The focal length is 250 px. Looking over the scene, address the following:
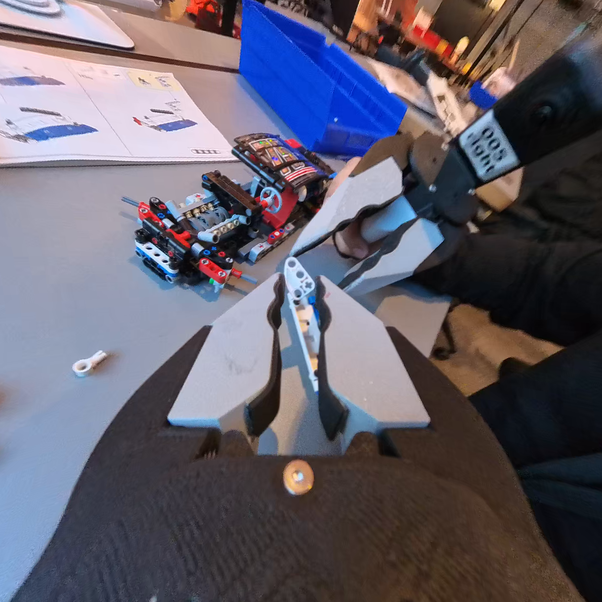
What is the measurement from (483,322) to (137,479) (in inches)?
81.19

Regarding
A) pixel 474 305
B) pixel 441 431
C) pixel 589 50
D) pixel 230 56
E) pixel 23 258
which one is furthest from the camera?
pixel 230 56

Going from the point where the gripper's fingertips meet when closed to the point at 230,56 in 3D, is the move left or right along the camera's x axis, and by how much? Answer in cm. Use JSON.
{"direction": "left", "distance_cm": 15.3}

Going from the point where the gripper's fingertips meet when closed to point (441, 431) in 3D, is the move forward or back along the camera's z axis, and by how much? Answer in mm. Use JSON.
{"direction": "back", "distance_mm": 91}

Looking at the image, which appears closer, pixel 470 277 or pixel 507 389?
pixel 507 389

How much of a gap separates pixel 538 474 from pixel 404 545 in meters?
0.23

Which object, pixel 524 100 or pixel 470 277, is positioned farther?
pixel 470 277

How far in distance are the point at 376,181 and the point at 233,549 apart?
184 millimetres

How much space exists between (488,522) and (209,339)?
8.3 cm

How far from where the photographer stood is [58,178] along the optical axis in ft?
0.70

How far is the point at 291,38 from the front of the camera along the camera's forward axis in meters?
0.53

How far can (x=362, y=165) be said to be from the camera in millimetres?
164

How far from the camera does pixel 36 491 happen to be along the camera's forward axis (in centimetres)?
11.7

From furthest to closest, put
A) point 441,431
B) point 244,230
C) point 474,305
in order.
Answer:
point 474,305 > point 244,230 > point 441,431

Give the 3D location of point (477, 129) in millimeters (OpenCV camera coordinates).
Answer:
(122, -118, 175)

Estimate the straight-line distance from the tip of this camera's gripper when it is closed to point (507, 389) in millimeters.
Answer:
263

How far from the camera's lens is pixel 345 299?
110mm

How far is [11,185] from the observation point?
0.19 meters

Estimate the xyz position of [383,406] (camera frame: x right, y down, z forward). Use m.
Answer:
(0.022, 0.028, 0.067)

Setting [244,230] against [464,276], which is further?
[464,276]

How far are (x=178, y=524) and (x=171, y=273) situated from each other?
174 mm

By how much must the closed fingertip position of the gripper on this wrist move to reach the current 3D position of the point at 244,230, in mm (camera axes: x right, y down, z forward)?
(-55, -54, 95)

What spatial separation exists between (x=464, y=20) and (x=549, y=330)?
6.75 metres

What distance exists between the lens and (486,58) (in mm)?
4370

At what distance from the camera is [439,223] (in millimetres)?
184

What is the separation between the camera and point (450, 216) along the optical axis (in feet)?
0.60

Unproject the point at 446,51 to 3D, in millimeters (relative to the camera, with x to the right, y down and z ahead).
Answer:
(2351, -4021, 4077)
